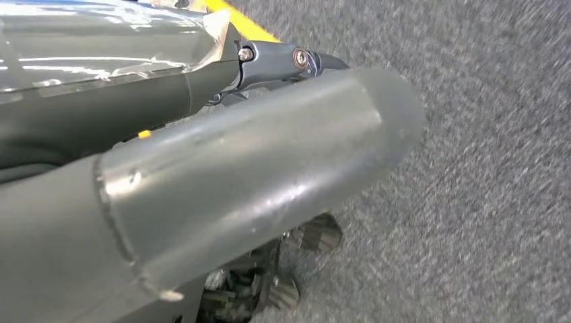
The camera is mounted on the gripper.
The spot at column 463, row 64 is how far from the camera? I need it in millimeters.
It's roughly 664 mm from the lens.
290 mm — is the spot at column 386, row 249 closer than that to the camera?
No
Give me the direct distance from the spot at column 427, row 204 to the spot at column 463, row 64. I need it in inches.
roughly 13.1 in
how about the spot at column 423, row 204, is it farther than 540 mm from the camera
Yes
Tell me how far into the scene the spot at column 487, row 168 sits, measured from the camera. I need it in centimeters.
It's about 64.6 cm away.
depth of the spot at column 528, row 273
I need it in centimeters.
61.7 cm or so.
